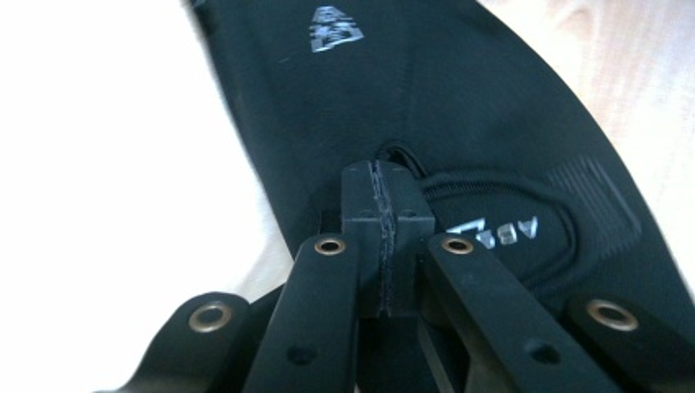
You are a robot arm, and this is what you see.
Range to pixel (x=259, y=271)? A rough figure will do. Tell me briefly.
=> 109 mm or so.
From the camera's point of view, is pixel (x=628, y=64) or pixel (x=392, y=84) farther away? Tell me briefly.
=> It's pixel (x=628, y=64).
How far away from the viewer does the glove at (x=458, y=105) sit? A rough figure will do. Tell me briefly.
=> Maybe 121 mm.
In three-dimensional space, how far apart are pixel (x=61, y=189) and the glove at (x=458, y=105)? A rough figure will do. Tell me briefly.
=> Estimated: 130 mm.
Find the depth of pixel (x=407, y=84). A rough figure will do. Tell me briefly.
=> 119 mm from the camera.
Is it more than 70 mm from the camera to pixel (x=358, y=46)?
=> Yes
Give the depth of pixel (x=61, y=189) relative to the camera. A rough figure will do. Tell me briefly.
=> Around 109 mm.
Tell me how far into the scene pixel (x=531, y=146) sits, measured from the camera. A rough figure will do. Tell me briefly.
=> The depth is 118 mm.
